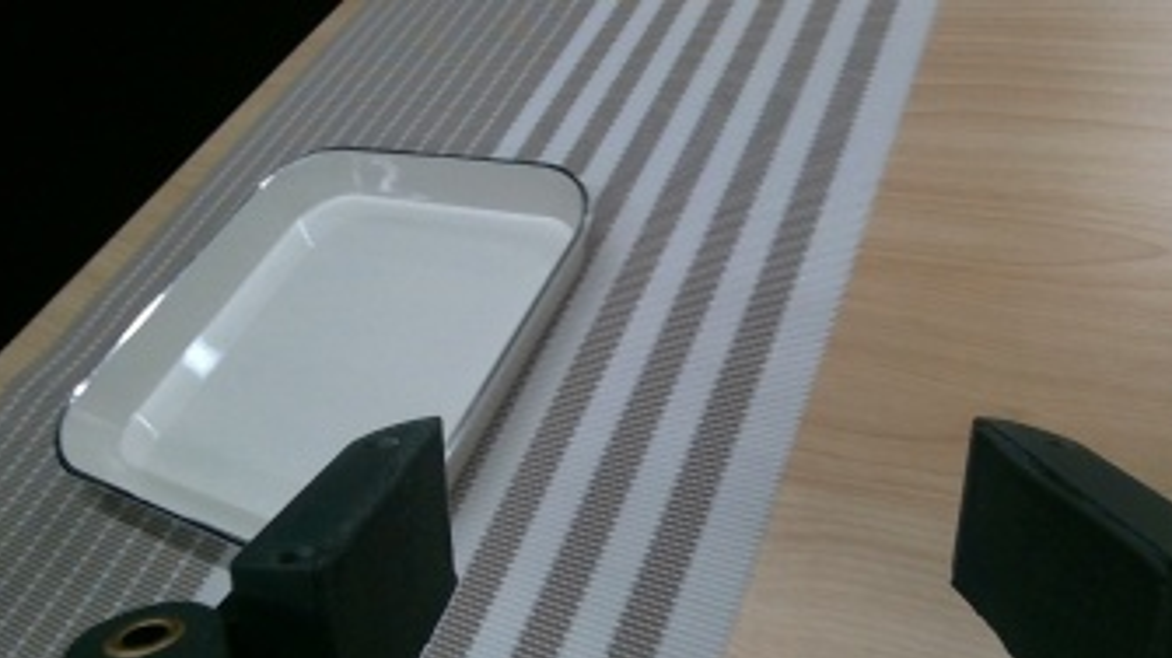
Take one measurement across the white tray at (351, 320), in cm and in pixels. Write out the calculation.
True size ≈ 15.7 cm
Edge pixels: (189, 516), (508, 163)
Apparent size = √((508 − 189)² + (516 − 163)²) = 476 px
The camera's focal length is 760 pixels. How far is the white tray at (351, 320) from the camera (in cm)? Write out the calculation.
Depth = focal length × true size ÷ apparent size = 760 × 15.7 ÷ 476 = 25.1 cm
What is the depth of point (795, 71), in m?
0.280
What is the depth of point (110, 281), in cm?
32.1
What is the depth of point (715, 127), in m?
0.274
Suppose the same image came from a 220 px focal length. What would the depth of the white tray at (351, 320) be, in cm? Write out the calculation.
Depth = focal length × true size ÷ apparent size = 220 × 15.7 ÷ 476 = 7.3 cm
